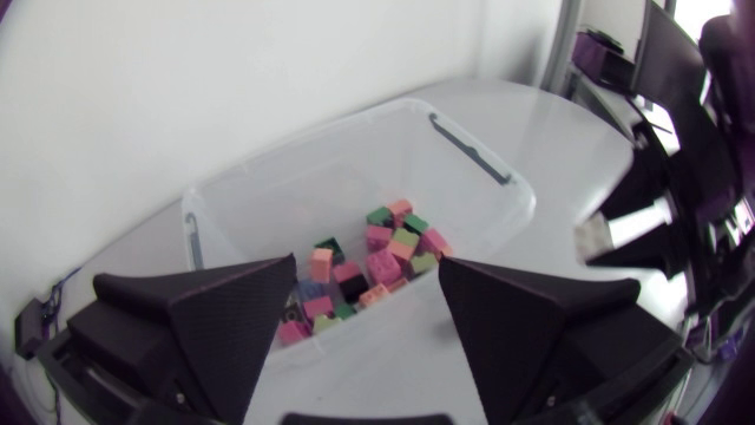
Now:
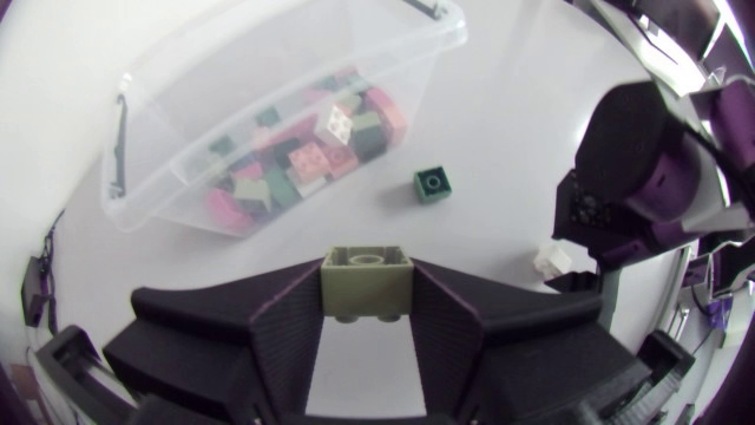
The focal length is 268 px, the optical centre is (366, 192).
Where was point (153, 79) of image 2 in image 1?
[226, 202]
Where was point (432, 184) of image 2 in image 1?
hidden
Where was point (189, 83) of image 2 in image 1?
[261, 211]
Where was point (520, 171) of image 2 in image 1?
hidden
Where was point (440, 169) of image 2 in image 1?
hidden
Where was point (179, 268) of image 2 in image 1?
hidden
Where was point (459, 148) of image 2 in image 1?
hidden
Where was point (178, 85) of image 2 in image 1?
[250, 212]
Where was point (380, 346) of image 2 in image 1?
out of view
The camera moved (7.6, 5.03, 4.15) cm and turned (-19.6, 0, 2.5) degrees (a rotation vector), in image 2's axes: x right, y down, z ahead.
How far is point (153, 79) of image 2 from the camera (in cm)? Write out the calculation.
Same point in image 1: (226, 202)
Lens distortion: too large to triangulate
Depth ≈ 19.1 cm
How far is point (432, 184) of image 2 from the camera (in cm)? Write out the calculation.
Same point in image 1: hidden, so can't triangulate
Depth ≈ 27.8 cm
